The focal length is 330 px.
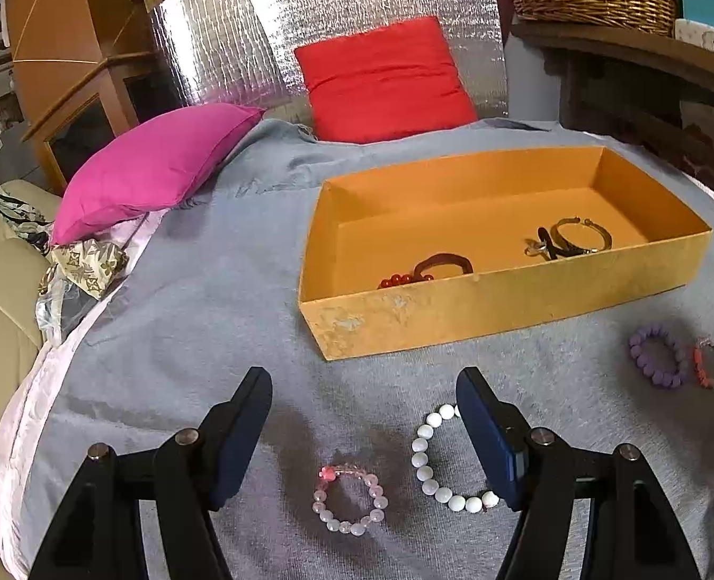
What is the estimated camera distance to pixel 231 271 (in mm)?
370

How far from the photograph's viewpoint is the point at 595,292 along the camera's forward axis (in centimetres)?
19.3

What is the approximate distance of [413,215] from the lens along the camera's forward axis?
36.4 cm

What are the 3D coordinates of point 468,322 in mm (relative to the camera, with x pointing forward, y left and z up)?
(211, -76, -22)

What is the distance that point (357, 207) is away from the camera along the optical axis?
37.1 centimetres

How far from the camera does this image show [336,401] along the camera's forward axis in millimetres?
217

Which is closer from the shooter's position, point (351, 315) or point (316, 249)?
point (351, 315)

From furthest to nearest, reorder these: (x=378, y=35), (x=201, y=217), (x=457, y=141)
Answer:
(x=378, y=35)
(x=457, y=141)
(x=201, y=217)

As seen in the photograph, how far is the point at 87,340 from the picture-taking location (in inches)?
13.16

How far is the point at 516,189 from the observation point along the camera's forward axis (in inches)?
13.56

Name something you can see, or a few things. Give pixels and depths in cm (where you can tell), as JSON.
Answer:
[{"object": "shallow orange cardboard box", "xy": [468, 306], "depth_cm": 20.1}, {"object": "metal bangle", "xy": [579, 237]}, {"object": "pale pink bead bracelet", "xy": [350, 499]}, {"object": "white pearl-like bead bracelet", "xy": [447, 460]}]

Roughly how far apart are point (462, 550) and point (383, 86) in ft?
2.776

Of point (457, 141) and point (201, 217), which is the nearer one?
point (201, 217)

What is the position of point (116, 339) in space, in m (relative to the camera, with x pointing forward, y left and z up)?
(0.324, 0.304, -0.062)

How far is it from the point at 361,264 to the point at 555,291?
18.4cm

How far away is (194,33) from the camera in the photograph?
63.6 centimetres

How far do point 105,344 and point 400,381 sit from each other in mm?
371

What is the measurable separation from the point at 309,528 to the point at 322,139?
754mm
